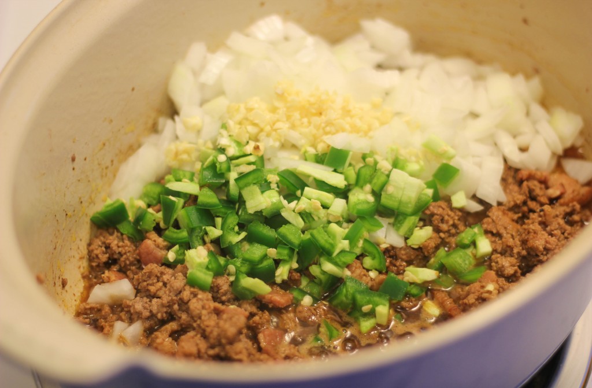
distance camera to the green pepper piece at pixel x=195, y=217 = 256 millimetres.
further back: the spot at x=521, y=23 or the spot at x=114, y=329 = The spot at x=521, y=23.
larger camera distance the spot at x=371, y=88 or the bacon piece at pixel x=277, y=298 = The spot at x=371, y=88.
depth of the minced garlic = 276 millimetres.
